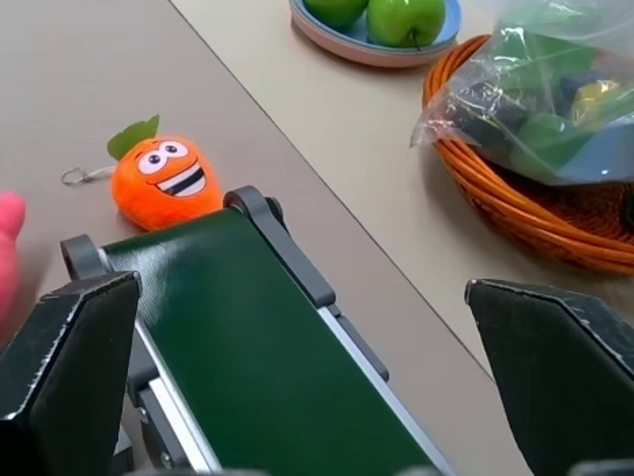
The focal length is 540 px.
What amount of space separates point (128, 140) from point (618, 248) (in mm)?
330

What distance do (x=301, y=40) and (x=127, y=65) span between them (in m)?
0.191

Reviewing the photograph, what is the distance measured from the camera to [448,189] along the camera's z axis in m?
0.456

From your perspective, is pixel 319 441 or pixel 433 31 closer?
pixel 319 441

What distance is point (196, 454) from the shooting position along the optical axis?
8.09 inches

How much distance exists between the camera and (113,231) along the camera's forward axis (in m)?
0.347

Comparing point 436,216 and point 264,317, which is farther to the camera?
point 436,216

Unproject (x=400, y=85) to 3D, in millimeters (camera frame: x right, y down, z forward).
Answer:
(83, -153, 555)

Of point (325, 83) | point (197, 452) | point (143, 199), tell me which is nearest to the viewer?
point (197, 452)

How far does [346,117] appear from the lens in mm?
498

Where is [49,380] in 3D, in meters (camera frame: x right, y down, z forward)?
(-0.031, 0.016, 0.058)

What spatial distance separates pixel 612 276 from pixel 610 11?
18.3 cm

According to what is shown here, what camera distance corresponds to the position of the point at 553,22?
380 mm

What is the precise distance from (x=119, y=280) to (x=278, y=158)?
0.359 meters

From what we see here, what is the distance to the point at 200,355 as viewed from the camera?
0.237 metres

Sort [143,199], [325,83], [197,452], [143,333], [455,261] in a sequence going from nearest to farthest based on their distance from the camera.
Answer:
[197,452]
[143,333]
[143,199]
[455,261]
[325,83]

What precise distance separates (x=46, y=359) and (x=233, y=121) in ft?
1.369

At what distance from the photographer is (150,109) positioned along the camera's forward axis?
44.5cm

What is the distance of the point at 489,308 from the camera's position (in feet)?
0.320

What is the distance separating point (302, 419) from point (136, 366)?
0.075 m

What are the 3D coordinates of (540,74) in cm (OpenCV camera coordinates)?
(15.2, -11.1, 38.4)

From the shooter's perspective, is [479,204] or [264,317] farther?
[479,204]

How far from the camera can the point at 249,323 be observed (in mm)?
257
